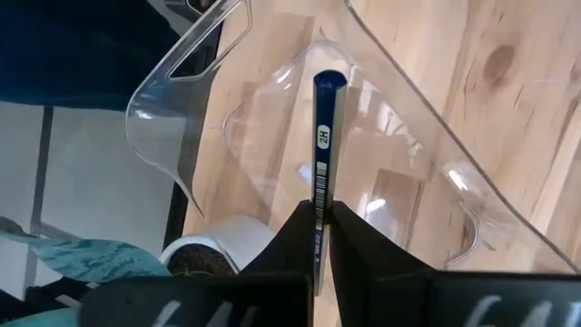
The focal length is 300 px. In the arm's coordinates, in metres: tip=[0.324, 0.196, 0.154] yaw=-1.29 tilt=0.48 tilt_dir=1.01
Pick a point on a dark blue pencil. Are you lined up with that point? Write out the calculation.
Dark blue pencil: at (320, 155)
Going straight down, the gripper lands at: (368, 183)
Offset right in the picture ≈ 0.006 m, after correcting for the viewing angle (in raw pixels, the point is left of the landing spot)
Offset up in the picture ≈ 0.021 m
Picture right, in the arm's axes = (cos(yaw), sin(yaw)) = (cos(-1.29), sin(-1.29)) = (0.277, -0.961)
Picture up, in the arm's axes = (-sin(yaw), cos(yaw)) = (0.961, 0.277)
Move = offset right · picture right + offset up · picture up = 0.006 · (0.277, -0.961) + 0.021 · (0.961, 0.277) = (0.022, 0.000) m
New position = tip + move = (0.324, 0.196) + (0.022, 0.000) = (0.346, 0.196) m
Distance to move = √(0.022² + 0.000²) = 0.022 m
Lined up (within 0.02 m)? 0.022 ≥ 0.02, so no
